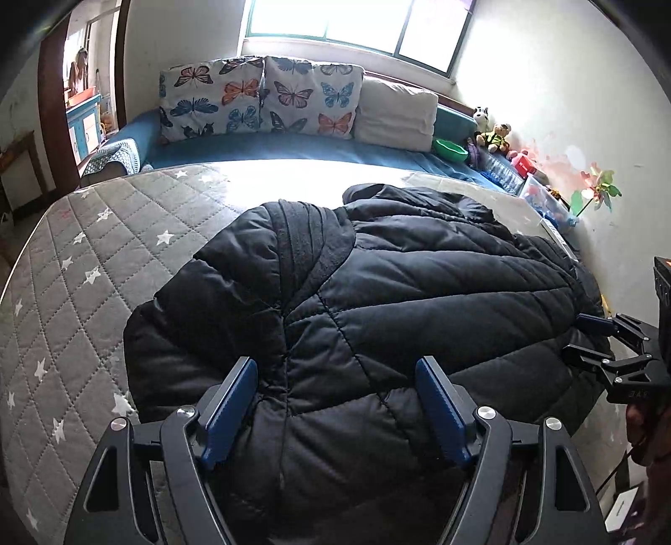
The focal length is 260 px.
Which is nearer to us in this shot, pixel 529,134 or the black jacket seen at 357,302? The black jacket seen at 357,302
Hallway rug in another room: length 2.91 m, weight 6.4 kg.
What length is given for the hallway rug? 2.91 m
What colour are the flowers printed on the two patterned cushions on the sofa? They're butterflies, not flowers, in blue and orange-red tones.
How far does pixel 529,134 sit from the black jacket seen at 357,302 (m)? 2.53 meters
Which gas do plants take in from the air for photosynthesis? Carbon dioxide
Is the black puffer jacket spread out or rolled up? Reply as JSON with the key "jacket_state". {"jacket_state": "spread out"}
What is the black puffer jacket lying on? A grey quilted cover with white stars
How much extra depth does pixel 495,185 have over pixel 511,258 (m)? 1.54 meters
